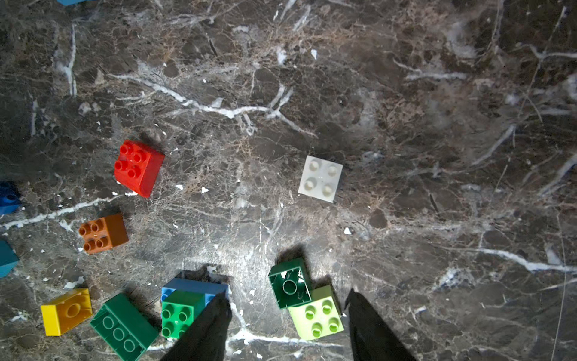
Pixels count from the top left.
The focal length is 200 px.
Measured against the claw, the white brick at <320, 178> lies right.
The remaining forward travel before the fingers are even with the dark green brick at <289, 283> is 0.07 m.
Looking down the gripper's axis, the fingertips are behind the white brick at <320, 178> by 0.10 m.
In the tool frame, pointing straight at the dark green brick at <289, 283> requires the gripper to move down.
